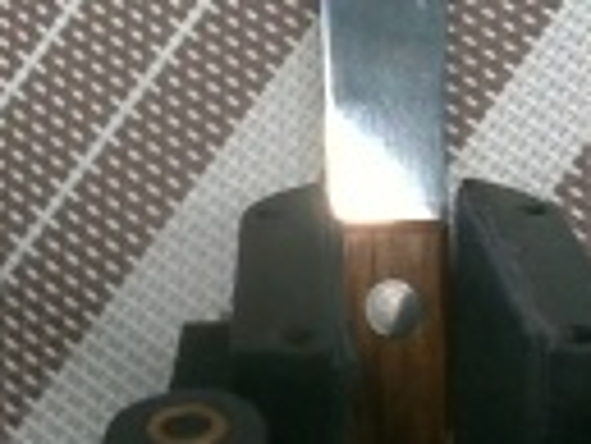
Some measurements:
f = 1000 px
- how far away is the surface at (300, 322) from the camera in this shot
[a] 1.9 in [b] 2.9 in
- b
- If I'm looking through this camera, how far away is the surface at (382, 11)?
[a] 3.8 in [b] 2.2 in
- a
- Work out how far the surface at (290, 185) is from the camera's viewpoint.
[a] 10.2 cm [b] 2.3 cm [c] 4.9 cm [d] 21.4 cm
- a
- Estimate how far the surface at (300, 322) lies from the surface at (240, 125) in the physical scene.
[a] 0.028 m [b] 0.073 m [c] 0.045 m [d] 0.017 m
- c
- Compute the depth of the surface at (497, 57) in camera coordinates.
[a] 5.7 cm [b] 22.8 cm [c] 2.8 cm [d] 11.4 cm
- d
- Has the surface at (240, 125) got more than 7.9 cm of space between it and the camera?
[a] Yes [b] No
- a
